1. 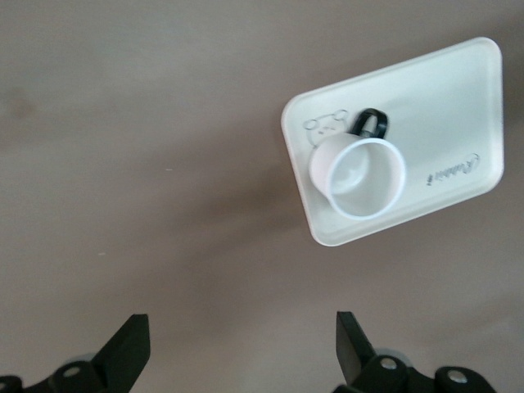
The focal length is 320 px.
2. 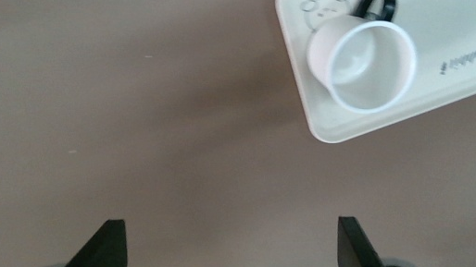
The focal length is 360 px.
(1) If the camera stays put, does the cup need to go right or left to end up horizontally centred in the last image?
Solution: left
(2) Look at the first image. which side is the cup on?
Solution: right
